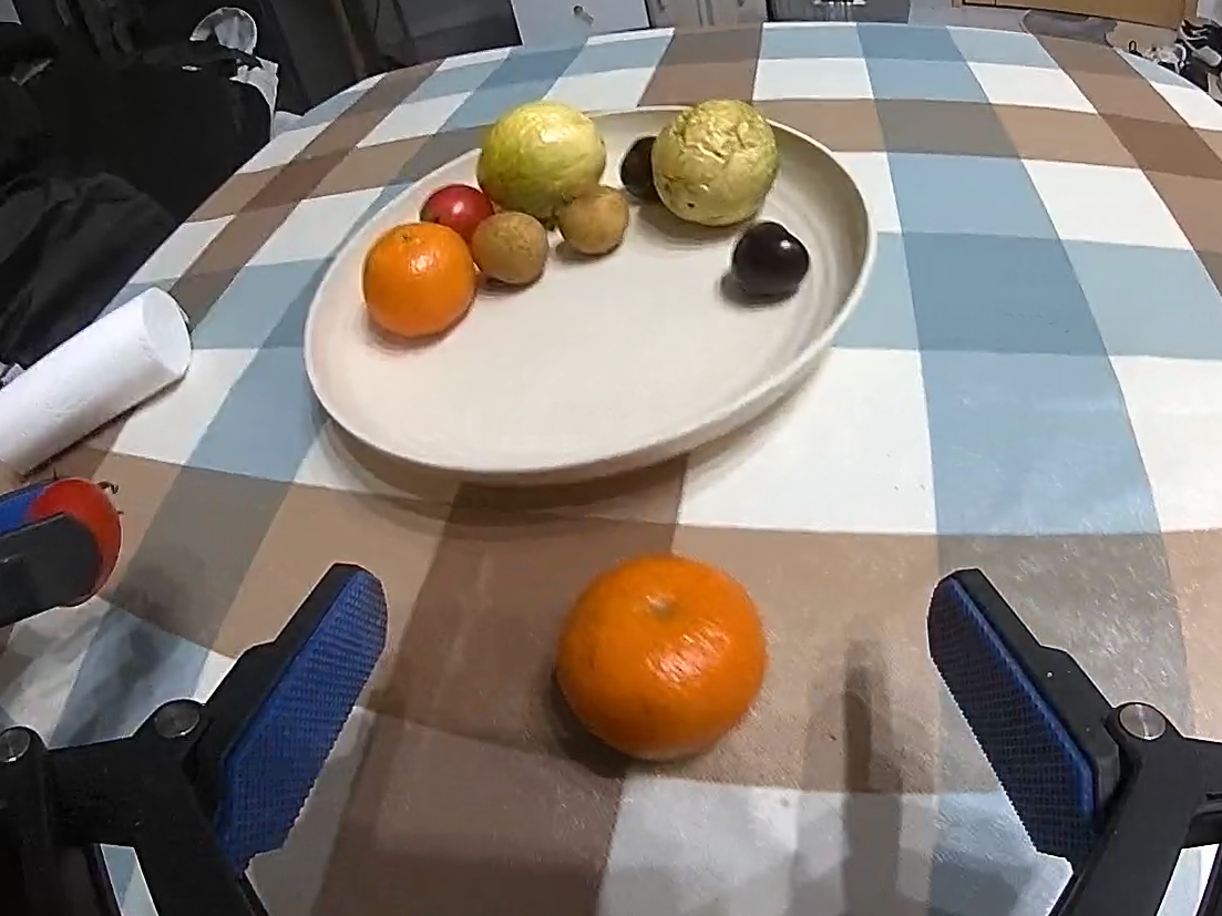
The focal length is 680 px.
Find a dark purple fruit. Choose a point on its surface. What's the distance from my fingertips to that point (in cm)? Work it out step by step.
Where the fingertips would meet: pixel (661, 580), depth ≈ 12.9 cm
Dark purple fruit: pixel (768, 258), depth ≈ 20.7 cm
Ahead = object depth − fingertip depth = 20.7 − 12.9 = 7.8 cm
Right of the fingertips ≈ 3.4 cm
Down from the fingertips ≈ -7.8 cm
Distance = √(ahead² + right² + down²) = √(7.8² + 3.4² + (-7.8)²) = 11.5 cm
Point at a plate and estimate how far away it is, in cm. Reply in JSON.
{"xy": [620, 362], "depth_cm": 21.2}
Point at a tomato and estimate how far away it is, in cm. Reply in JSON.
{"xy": [460, 207], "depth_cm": 25.2}
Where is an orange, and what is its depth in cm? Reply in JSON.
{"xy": [664, 642], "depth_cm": 11.6}
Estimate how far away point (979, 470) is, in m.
0.165
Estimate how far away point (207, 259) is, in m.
0.341
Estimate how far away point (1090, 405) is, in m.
0.171
